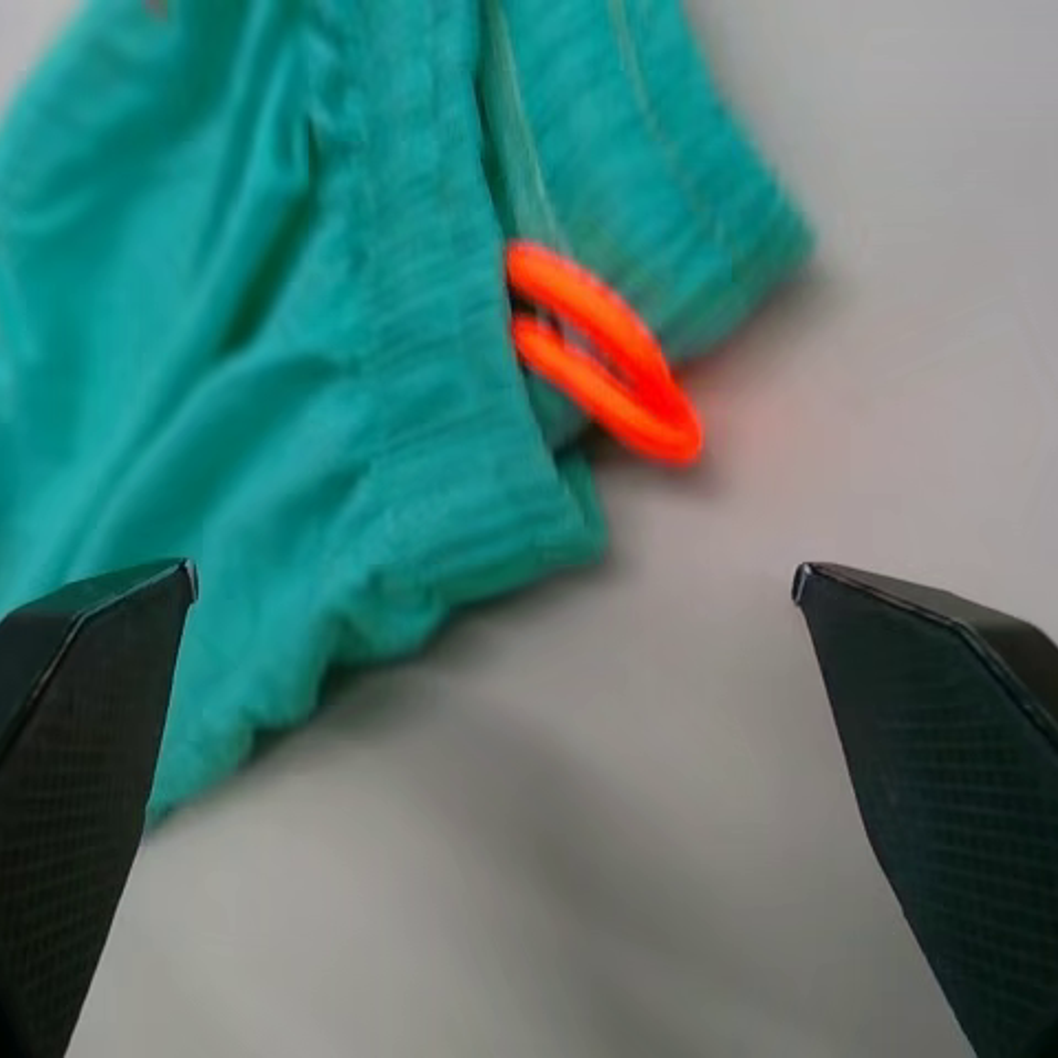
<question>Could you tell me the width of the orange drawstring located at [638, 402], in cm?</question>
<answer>Somewhere near 1.3 cm.</answer>
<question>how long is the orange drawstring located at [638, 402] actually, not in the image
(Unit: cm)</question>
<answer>Estimated 3.4 cm.</answer>
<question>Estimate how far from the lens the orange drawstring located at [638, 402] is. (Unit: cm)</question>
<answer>The camera is 10.8 cm from the orange drawstring located at [638, 402].</answer>
